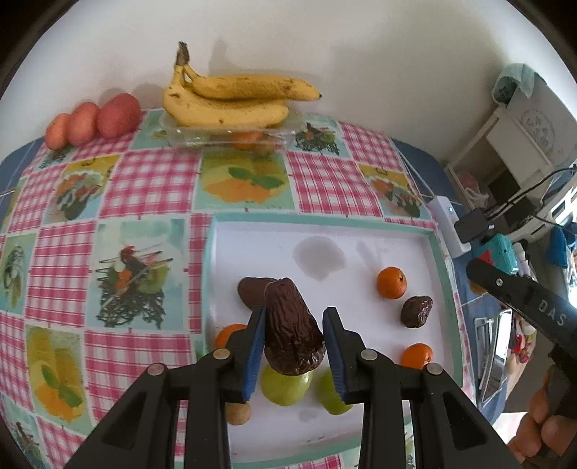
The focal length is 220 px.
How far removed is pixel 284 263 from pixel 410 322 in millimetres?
155

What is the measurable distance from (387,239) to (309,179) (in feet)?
0.423

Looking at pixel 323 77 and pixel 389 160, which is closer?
pixel 323 77

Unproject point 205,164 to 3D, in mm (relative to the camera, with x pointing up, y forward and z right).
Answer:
(115, 253, -112)

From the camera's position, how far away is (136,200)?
204mm

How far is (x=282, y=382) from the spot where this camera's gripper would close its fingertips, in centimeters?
6.4

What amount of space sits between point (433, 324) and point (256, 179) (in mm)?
299

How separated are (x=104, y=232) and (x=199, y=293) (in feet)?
0.448

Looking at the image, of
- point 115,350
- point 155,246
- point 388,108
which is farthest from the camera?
point 388,108

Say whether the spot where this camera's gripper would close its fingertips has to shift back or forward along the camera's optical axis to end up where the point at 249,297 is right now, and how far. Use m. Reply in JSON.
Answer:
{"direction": "forward", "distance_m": 0.048}

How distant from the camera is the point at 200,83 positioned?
20.1 centimetres

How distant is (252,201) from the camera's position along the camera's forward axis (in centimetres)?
24.2

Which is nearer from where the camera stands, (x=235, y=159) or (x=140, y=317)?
(x=140, y=317)

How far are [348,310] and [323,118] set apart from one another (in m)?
0.360

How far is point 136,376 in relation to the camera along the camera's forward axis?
14.2 cm

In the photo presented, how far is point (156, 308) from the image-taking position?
175 mm

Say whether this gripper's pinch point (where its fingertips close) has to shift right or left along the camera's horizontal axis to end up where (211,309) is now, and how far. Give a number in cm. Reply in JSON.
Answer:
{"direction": "left", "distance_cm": 7.1}

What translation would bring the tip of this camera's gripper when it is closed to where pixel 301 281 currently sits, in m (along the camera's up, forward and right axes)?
(0.007, 0.089, 0.009)

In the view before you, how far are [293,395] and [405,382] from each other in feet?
0.366

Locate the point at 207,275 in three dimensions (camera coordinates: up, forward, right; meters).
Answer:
(-0.018, 0.179, -0.072)

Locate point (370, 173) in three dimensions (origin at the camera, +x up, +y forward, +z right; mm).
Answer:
(135, 339, 132)

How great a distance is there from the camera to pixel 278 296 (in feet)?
0.370

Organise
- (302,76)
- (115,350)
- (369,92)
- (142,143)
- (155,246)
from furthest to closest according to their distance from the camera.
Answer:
(369,92)
(302,76)
(142,143)
(155,246)
(115,350)

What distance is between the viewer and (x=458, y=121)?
1.234 feet

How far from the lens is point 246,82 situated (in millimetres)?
216

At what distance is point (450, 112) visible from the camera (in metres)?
0.358

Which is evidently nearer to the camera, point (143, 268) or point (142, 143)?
point (143, 268)
